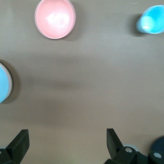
what depth is the spot at pixel x=56, y=57 at
Report lengths in millimetres. Roughly is fine. Format: JSON
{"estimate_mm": 530}
From the camera, how far is the spot at pixel x=19, y=30 in millimetres? Roughly is fine. Format: JSON
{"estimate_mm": 518}
Which one is closer up, the spot at pixel x=70, y=120 or the spot at pixel x=157, y=50? Format: JSON
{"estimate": "spot at pixel x=157, y=50"}
depth from camera for the spot at pixel x=75, y=128
Report lengths in millimetres. Roughly is fine. Format: JSON
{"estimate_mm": 596}
